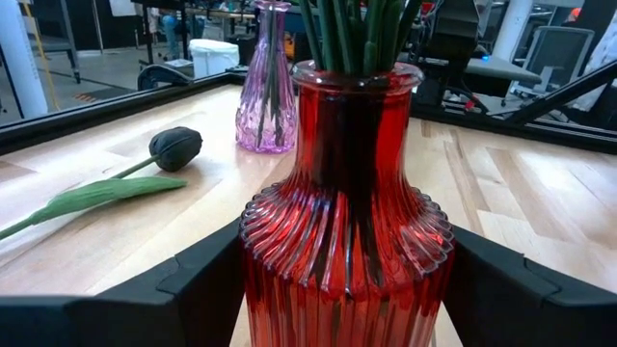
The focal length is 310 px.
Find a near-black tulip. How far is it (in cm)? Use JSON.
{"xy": [175, 146], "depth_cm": 26.5}
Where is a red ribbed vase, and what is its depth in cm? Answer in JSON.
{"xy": [347, 231], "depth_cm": 7.0}
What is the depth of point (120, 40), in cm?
439.8
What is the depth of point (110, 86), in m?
3.30
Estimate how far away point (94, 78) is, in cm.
343.0
